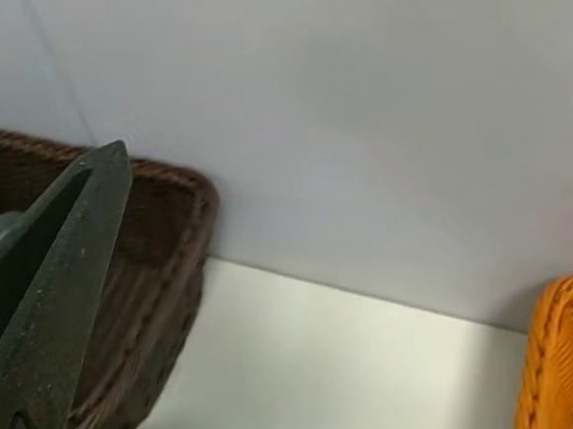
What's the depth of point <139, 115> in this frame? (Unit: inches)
about 16.8 in

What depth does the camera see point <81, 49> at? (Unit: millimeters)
about 396 mm

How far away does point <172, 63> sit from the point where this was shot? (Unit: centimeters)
about 37.4 cm

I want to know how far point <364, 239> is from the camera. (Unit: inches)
about 17.1 in

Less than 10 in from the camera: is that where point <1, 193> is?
no

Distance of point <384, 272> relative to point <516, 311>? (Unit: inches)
about 3.7 in

